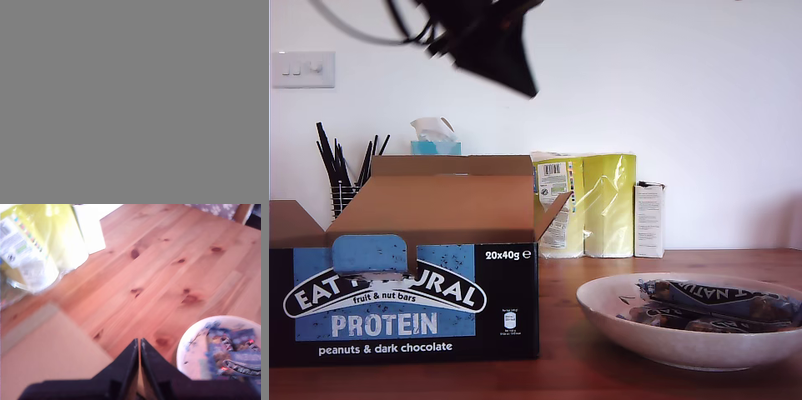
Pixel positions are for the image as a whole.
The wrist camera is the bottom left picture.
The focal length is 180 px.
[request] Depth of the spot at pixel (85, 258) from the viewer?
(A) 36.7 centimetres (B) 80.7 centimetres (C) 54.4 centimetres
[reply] (C) 54.4 centimetres
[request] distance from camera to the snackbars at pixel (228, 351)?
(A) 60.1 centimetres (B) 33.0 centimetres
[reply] (B) 33.0 centimetres
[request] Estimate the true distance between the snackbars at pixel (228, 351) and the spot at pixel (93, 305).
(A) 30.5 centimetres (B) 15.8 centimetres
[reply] (A) 30.5 centimetres
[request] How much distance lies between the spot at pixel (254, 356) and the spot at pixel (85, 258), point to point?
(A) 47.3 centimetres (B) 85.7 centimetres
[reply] (A) 47.3 centimetres
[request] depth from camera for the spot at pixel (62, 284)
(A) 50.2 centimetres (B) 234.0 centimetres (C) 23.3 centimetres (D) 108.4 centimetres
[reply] (A) 50.2 centimetres
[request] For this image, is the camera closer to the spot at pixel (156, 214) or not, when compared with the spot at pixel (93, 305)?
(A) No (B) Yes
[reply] (A) No
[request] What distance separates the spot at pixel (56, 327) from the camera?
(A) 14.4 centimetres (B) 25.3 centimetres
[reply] (B) 25.3 centimetres
